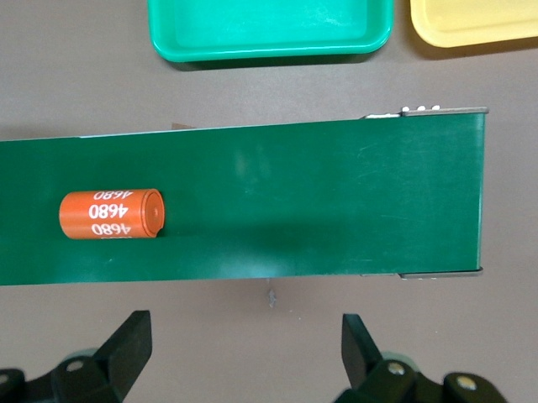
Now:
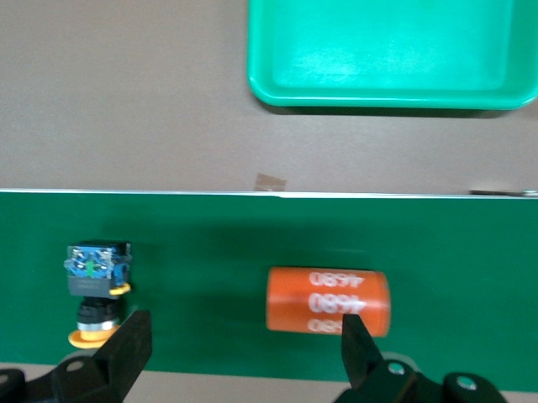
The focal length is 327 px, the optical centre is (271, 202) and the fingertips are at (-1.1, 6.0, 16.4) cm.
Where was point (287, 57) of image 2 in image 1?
[187, 20]
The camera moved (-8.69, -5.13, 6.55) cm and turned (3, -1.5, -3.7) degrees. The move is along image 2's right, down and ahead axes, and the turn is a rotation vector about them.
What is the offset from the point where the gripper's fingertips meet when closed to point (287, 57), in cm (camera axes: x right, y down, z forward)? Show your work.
Match in image 1: (187, 20)
Lens distortion: small
Corrected for the turn = (187, 20) rotated by (-3, 1.5, 3.7) degrees = (209, 38)
Parallax in x = 209 - 287 = -78 px
Pixels from centre = 209 - 271 = -62 px
Depth = (focal length × move right - pixels from centre × move ahead) / parallax = (327 × (-8.69) - (-62) × 6.55) / (-78) = (-2841.63 - (-406.1)) / (-78) = -2435.53 / (-78) = 31.2 cm
Right of the camera ≈ 1.6 cm
Down from the camera ≈ -14.0 cm
Offset = (right, down, depth) - fingertips = (1.6, -14.0, 31.2) - (-1.1, 6.0, 16.4) = (2.7, -20.0, 14.8) cm
Would the fingertips close on that exact spot? no
